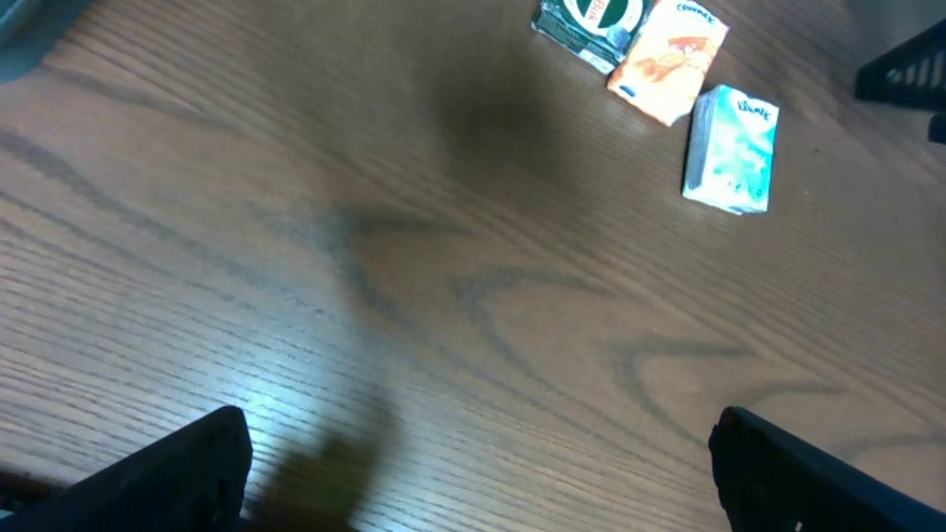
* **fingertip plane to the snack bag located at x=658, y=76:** 9.8 inches
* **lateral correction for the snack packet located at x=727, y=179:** right
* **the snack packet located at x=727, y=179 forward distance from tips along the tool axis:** 9.1 inches
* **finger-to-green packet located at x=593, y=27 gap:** 10.9 inches
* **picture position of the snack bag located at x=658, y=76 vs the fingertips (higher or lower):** higher
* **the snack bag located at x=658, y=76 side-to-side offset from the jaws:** right: 4.5 inches
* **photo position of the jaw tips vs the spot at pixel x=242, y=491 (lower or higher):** higher
